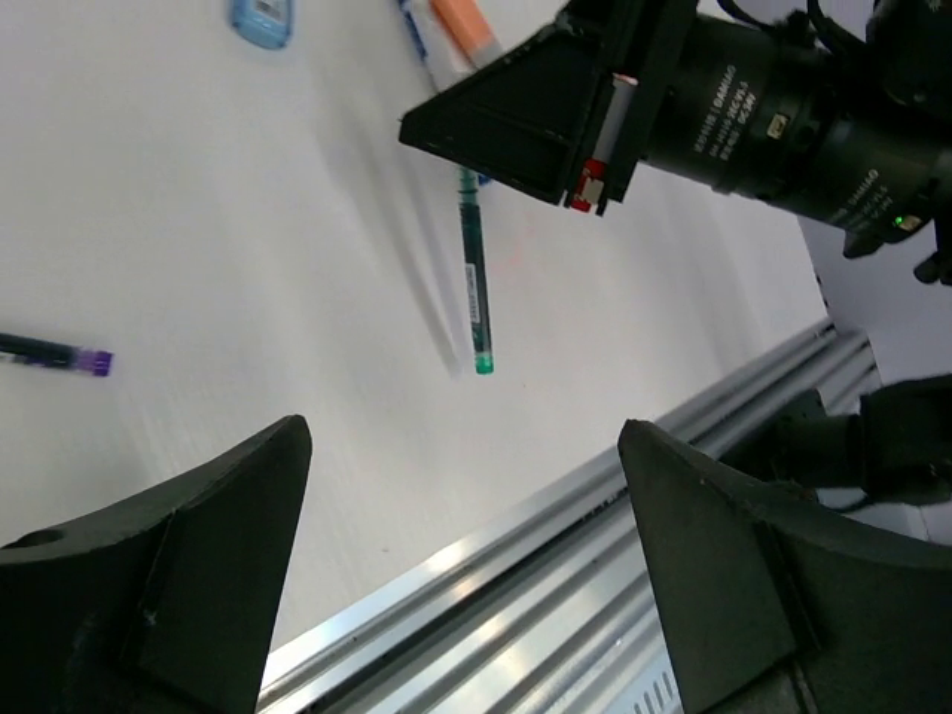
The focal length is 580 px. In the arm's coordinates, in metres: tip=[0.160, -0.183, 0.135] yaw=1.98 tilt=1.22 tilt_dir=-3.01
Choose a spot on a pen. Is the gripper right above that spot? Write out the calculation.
Pen: at (21, 350)
Going straight down, the gripper lands at: (286, 466)
Gap right in the image ≈ -0.098 m
Gap up in the image ≈ 0.033 m
Image right, in the arm's axes = (cos(yaw), sin(yaw)) = (cos(1.98), sin(1.98)) = (-0.398, 0.917)
Image up, in the arm's axes = (-sin(yaw), cos(yaw)) = (-0.917, -0.398)
Move = gap right · image right + gap up · image up = -0.098 · (-0.398, 0.917) + 0.033 · (-0.917, -0.398) = (0.009, -0.103) m
Target = tip + move = (0.160, -0.183) + (0.009, -0.103) = (0.169, -0.286) m
Distance to move = √(0.009² + (-0.103)²) = 0.103 m
Lined up (within 0.02 m)? 0.103 ≥ 0.02, so no
